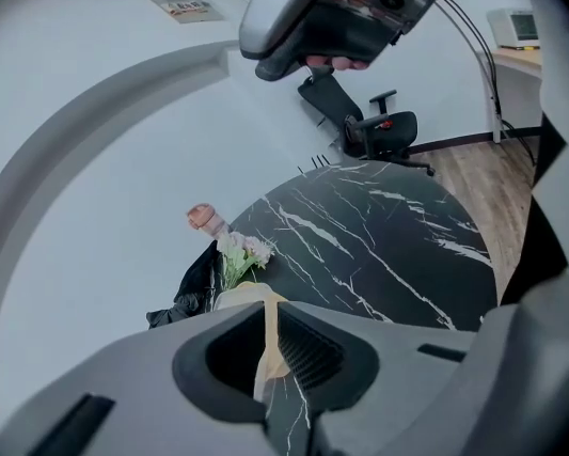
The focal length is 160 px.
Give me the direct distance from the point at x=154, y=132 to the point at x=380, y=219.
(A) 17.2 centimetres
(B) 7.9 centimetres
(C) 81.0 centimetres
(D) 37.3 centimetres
C
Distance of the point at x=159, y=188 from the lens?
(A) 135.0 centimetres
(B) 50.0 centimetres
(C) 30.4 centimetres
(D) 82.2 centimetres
B
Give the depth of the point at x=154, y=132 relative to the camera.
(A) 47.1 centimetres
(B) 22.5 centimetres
A
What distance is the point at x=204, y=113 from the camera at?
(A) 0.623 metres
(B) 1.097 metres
A
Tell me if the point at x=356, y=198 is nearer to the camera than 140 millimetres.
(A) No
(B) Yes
A
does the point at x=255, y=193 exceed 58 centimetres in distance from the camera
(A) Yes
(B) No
A
